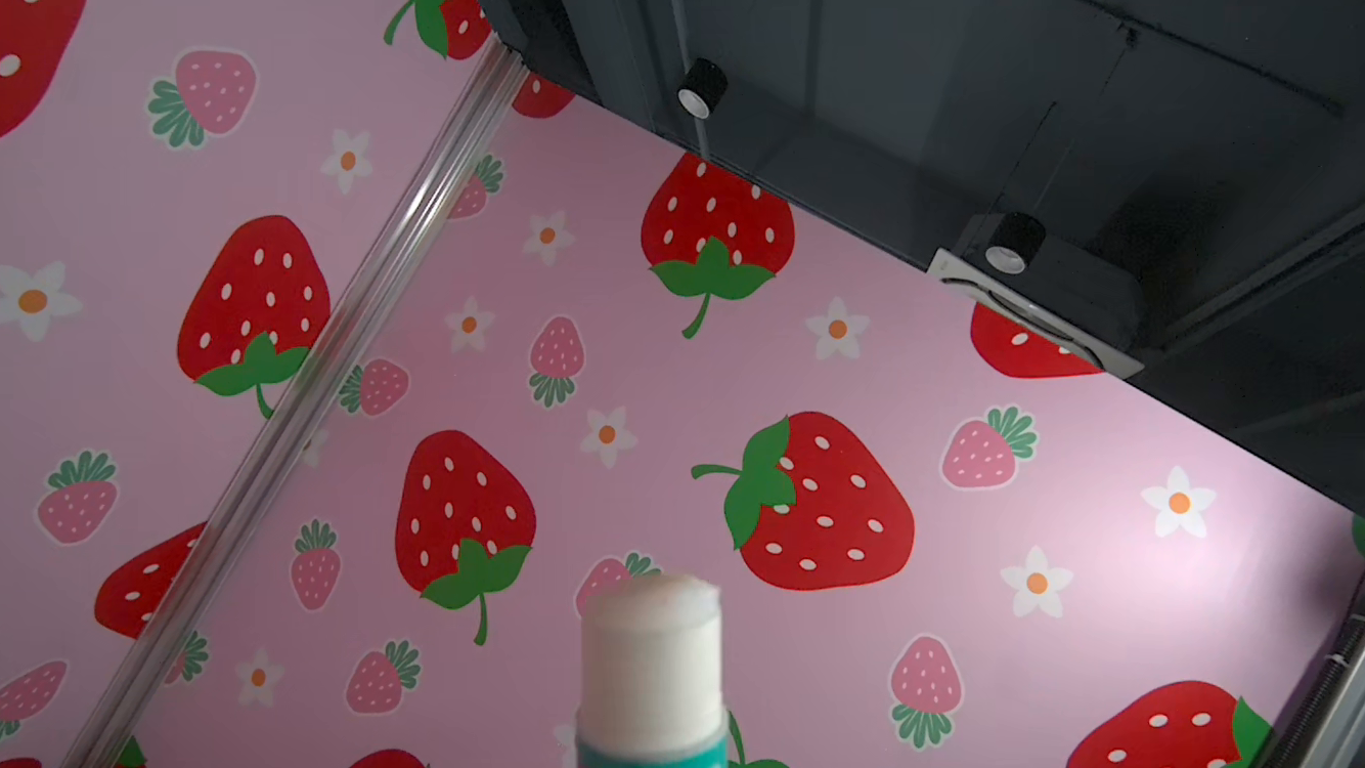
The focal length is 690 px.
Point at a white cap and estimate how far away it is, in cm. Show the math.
Location: (676, 712)
Edge pixels: (581, 666), (720, 666)
Apparent size = 720 - 581 = 139 px
Real size ≈ 1.4 cm
Depth = focal length × real size / apparent size = 690 × 1.4 / 139 = 6.9 cm
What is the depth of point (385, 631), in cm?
73.7
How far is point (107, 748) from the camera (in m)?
0.761
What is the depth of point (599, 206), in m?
0.767
